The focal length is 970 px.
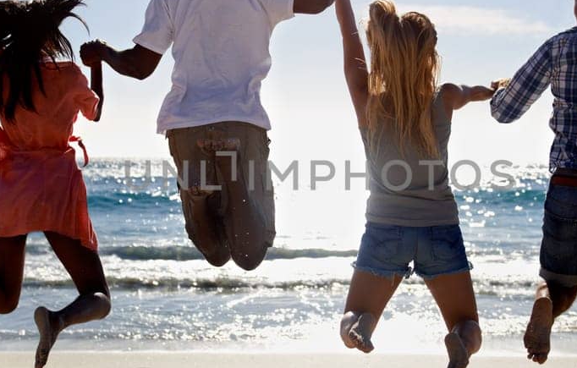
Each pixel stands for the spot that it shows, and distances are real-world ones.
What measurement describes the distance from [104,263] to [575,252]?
15265 mm

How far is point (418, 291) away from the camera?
14.3m

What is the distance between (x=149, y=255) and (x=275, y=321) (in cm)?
765

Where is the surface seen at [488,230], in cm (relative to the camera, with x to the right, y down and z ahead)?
(543, 126, 2628)

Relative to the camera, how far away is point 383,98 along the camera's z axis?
466 centimetres

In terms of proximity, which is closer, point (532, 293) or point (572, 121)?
point (572, 121)

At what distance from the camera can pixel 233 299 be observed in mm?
13950

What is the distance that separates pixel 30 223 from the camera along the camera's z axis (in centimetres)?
458

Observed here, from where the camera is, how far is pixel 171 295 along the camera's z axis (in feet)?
46.9

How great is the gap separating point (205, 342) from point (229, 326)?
0.97 metres

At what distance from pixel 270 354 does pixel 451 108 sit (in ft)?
19.8

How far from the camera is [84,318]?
4.44 metres

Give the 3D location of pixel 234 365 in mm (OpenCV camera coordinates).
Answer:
(-526, 1780, 9630)

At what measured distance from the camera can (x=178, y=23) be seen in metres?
4.64

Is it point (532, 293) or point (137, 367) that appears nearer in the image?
point (137, 367)

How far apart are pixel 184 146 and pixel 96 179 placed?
50232mm

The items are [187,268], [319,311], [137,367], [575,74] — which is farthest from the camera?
[187,268]

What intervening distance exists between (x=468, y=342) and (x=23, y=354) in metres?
6.91

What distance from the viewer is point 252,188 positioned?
4636 millimetres

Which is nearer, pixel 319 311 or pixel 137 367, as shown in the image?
pixel 137 367

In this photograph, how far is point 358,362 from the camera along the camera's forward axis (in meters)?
9.68

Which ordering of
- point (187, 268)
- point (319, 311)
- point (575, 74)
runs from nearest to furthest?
1. point (575, 74)
2. point (319, 311)
3. point (187, 268)

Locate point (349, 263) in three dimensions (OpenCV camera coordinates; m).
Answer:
(1.11, 1.43, 17.50)
